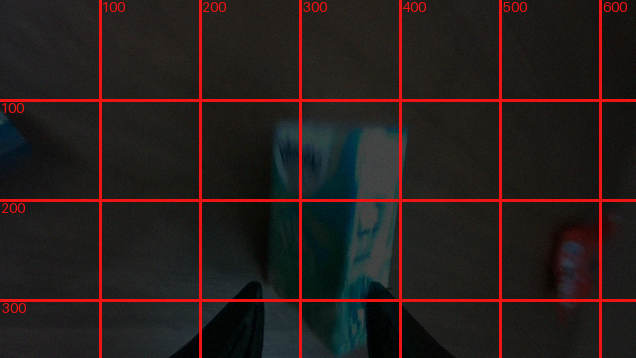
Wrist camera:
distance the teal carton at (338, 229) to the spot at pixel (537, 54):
27.7 cm
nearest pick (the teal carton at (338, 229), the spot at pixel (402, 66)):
the teal carton at (338, 229)
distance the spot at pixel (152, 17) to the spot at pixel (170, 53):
1.1 cm
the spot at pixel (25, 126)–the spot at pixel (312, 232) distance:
8.7 cm
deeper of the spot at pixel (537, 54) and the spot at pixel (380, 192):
the spot at pixel (537, 54)
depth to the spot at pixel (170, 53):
10.8 cm
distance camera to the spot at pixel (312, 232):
10.2 cm
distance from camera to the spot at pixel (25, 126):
9.0 cm
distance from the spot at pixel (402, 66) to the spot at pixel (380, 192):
10.9 cm
